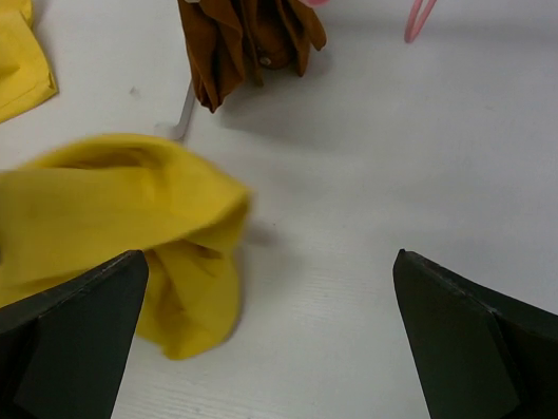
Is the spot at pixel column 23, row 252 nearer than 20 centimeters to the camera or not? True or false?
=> False
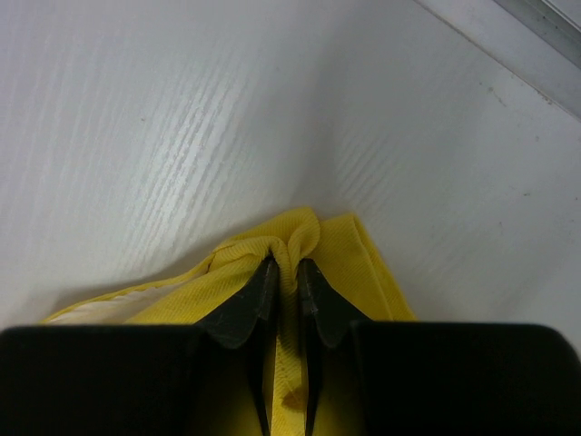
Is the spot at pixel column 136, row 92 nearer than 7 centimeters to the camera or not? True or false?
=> False
